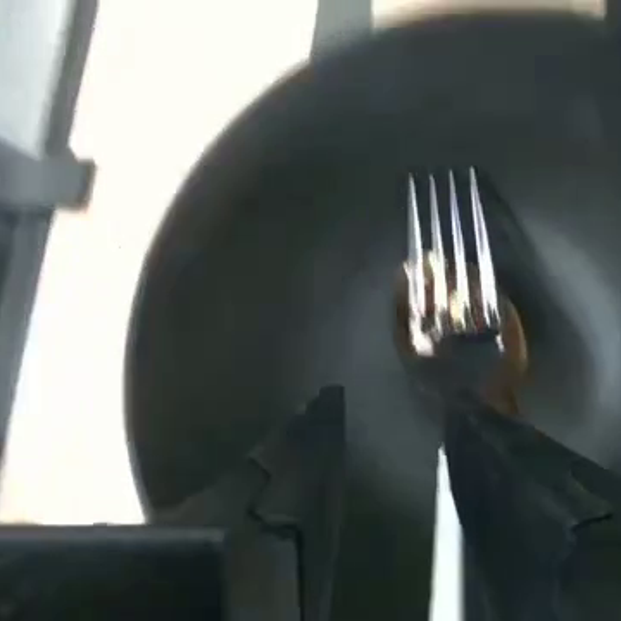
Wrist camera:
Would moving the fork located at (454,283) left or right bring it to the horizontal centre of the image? left
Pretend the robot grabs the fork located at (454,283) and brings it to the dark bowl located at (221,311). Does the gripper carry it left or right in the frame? left
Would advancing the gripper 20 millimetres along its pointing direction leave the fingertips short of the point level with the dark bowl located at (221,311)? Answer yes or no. yes
